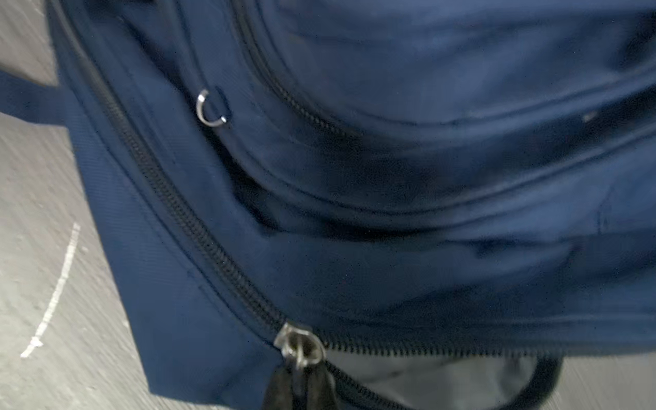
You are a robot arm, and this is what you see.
Which one's nearer, the spot at pixel (17, 251) or the spot at pixel (575, 383)?
spot at pixel (17, 251)
Which is farther away in this picture, the spot at pixel (555, 400) or the spot at pixel (91, 405)?
spot at pixel (555, 400)
How far away from the viewer does the spot at pixel (12, 106) sit? Answer in meters. No need to be exact.
0.20
If I'm looking through this camera, how far away is the spot at pixel (65, 278)? Answer in meters. No need to be exact.
0.21
Measure the straight-line distance from the spot at pixel (35, 272) to the spot at pixel (91, 405). Answer in meters. No need to be exact.
0.09
